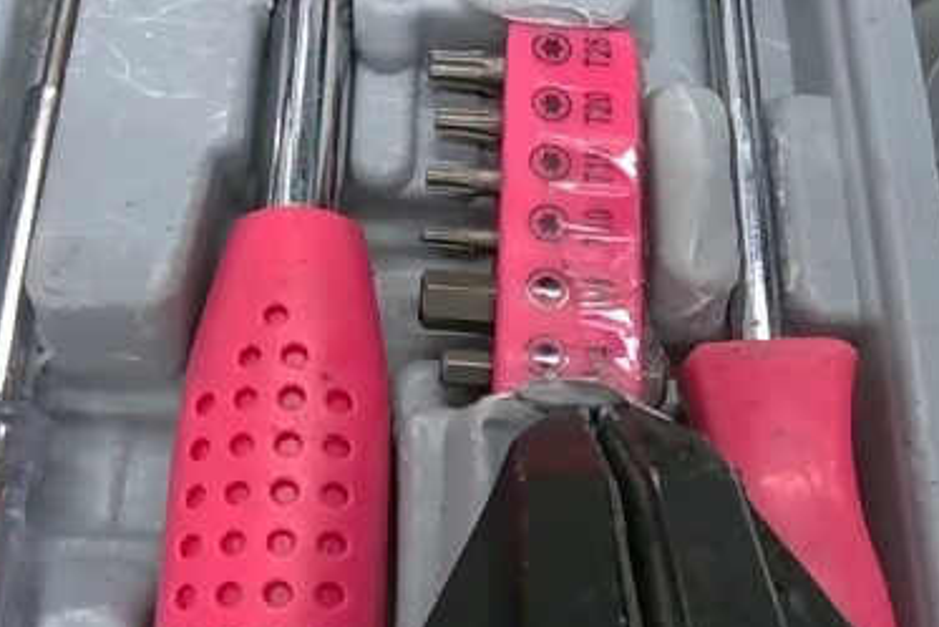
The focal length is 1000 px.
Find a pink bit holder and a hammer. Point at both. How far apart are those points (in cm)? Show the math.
Pink bit holder: at (557, 190), depth ≈ 10.9 cm
Hammer: at (270, 570), depth ≈ 9.0 cm
Offset in the image plane ≈ 4.6 cm
Depth offset = 10.9 - 9.0 = 1.9 cm
Total distance = √(offset in the image plane² + depth offset²) = √(4.6² + 1.9²) = 5.0 cm
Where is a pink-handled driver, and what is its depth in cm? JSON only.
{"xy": [791, 429], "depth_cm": 10.2}
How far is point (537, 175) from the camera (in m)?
0.110
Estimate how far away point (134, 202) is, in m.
0.103
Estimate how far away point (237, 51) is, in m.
0.111
